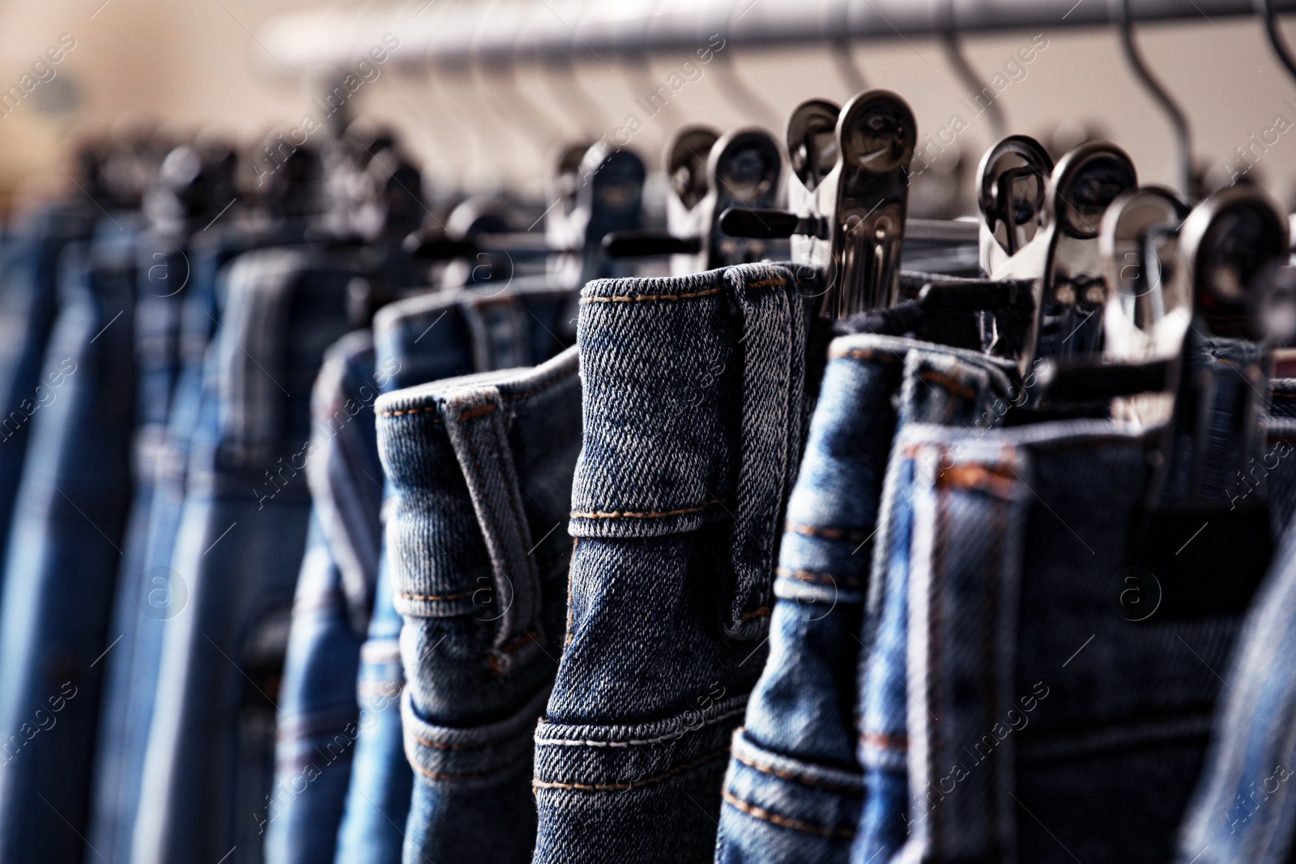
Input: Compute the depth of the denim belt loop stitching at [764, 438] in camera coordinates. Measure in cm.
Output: It's roughly 23.1 centimeters from the lens.
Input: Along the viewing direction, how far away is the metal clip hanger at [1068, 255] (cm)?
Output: Roughly 23.4 centimeters from the viewpoint.
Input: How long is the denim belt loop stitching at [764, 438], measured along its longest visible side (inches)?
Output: Looks like 2.3 inches.
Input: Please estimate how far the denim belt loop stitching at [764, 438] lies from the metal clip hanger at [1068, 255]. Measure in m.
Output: 0.057 meters
